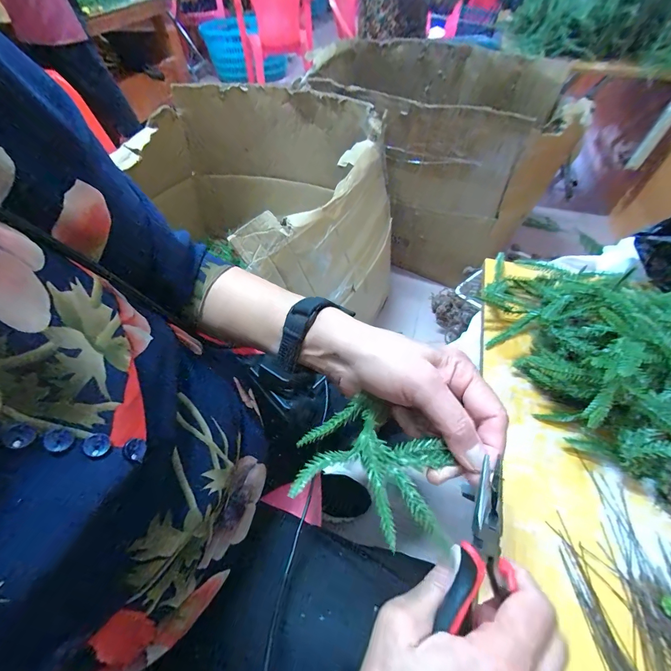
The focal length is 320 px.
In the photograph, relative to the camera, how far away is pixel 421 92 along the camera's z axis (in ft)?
3.725

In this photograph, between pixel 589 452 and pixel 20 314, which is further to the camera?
pixel 589 452

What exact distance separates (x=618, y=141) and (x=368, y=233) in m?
1.371

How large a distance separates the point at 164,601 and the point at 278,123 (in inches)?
46.51

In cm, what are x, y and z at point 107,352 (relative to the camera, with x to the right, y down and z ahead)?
(-13.0, 1.0, 18.4)

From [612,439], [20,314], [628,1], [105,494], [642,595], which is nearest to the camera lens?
[20,314]

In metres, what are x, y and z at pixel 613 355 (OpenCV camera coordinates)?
(0.225, 0.016, 0.262)

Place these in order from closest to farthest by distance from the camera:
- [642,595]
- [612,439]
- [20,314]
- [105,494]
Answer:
[20,314], [105,494], [642,595], [612,439]

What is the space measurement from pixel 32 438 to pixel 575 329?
1.348 ft

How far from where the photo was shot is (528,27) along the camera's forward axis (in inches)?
41.31

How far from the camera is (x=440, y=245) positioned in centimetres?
100.9

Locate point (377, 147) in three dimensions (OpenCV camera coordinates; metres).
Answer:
(0.102, -0.457, 0.783)

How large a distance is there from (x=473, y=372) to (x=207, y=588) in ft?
0.946

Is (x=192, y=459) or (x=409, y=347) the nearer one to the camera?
(x=409, y=347)

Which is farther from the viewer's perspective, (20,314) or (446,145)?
(446,145)

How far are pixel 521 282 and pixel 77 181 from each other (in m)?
0.434

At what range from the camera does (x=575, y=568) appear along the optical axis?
0.248 meters

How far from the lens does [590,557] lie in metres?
0.251

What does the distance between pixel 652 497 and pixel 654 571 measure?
6.0cm

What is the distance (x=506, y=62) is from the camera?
0.953 meters

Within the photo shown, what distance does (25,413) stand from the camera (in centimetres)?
16.1

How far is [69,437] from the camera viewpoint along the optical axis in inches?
6.68

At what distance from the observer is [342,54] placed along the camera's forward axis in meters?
1.247
